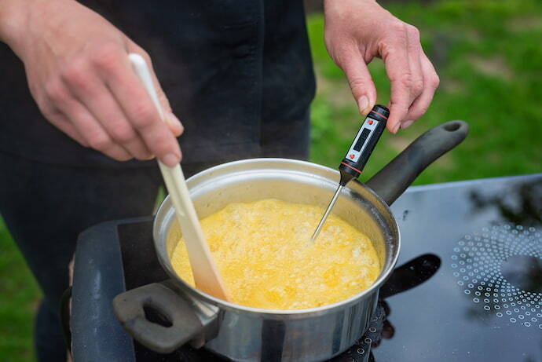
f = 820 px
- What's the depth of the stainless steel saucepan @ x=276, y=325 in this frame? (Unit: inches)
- 27.1 inches
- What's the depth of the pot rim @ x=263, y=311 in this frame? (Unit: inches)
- 26.4 inches
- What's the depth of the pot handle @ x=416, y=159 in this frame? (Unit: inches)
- 34.1 inches
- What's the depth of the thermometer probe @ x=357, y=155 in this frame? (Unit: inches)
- 31.7 inches
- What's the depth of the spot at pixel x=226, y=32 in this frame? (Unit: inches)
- 38.3 inches
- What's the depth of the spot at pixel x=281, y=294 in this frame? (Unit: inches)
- 29.9 inches
